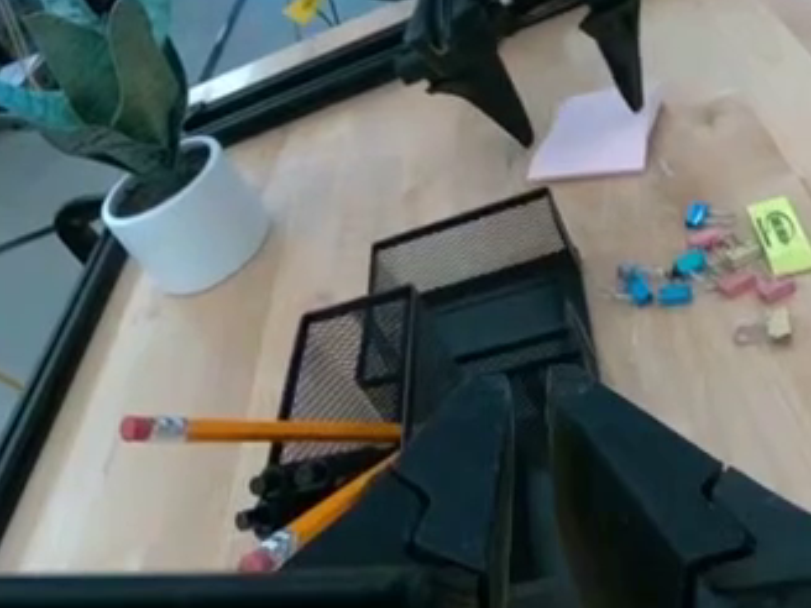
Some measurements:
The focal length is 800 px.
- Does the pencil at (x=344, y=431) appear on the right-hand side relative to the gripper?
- no
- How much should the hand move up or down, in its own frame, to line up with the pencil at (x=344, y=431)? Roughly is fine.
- Go 10 centimeters down.
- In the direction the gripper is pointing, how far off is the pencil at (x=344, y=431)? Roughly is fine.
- Roughly 15 centimeters ahead of the tips.
